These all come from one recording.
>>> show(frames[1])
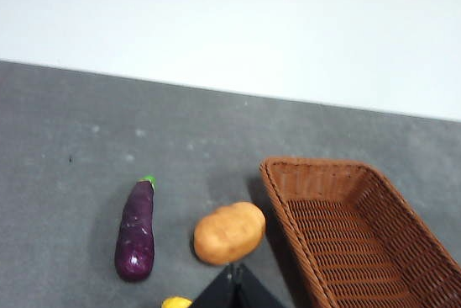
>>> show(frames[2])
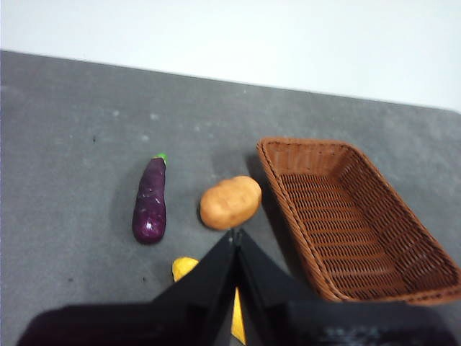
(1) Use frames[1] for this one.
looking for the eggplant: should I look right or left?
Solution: left
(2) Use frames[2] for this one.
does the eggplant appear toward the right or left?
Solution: left
